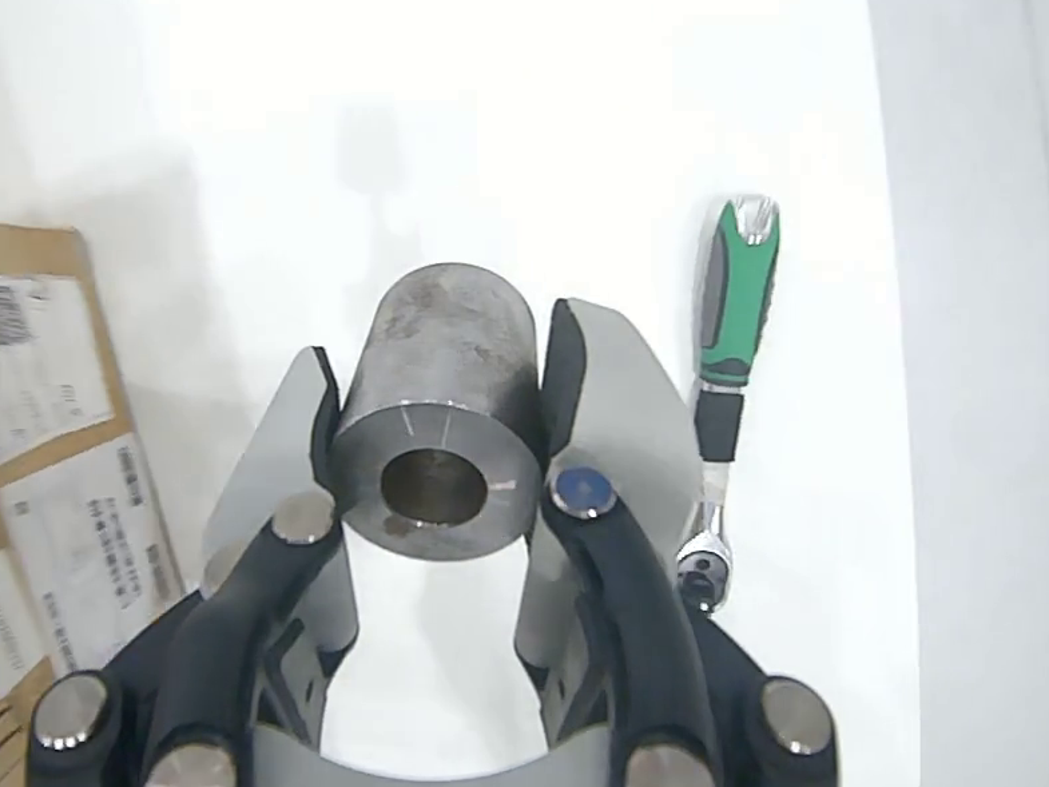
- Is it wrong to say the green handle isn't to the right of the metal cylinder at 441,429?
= yes
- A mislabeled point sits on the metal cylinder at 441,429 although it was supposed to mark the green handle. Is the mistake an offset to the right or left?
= left
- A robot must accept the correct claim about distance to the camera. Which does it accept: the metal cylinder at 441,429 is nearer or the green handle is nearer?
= the metal cylinder is nearer
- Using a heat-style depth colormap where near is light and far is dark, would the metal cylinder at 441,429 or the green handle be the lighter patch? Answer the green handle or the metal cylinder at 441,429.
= the metal cylinder
